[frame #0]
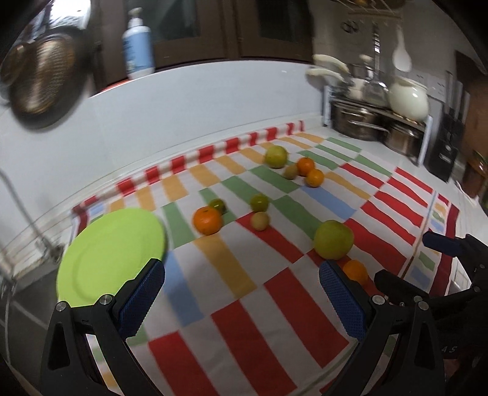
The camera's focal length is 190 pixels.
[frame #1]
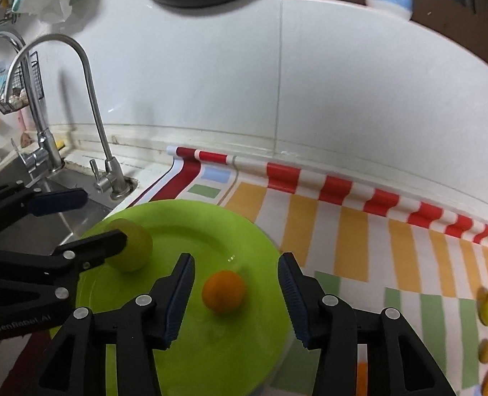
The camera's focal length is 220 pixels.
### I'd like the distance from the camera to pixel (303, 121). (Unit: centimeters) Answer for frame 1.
25.2 centimetres

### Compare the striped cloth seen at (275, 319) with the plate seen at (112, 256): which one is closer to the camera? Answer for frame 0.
the striped cloth

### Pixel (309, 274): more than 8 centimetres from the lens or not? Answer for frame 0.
yes

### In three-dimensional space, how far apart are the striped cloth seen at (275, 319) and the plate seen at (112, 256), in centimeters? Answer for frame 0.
25.3 centimetres

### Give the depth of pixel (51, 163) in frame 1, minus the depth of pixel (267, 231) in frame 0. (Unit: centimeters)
11.0 centimetres

